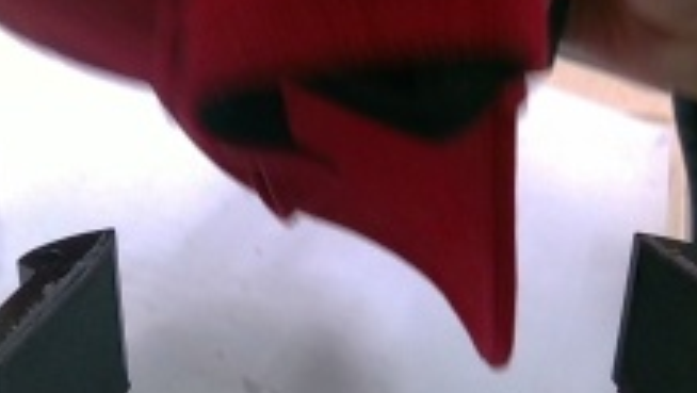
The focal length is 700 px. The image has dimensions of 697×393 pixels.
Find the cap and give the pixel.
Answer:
[330,62]

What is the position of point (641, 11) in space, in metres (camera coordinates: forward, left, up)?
(0.269, -0.108, 0.069)

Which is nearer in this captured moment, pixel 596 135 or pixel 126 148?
pixel 126 148

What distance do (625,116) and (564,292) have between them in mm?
233

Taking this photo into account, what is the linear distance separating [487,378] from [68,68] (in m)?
0.326

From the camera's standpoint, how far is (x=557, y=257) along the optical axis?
0.392 meters

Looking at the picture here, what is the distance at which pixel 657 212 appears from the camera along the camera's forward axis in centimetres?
45.0

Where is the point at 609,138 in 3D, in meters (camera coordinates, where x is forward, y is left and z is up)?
(0.516, -0.187, 0.041)

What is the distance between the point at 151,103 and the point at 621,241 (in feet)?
0.975

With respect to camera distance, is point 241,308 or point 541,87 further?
point 541,87

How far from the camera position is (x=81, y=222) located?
33.8 cm

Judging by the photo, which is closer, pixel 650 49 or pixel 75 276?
pixel 75 276

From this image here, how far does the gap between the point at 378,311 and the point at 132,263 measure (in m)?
0.119

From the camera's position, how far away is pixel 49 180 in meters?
0.358

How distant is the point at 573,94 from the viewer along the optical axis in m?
0.567

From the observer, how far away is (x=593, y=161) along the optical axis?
486 millimetres

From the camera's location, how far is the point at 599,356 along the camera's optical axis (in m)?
0.337

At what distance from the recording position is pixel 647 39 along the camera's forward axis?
0.927 ft
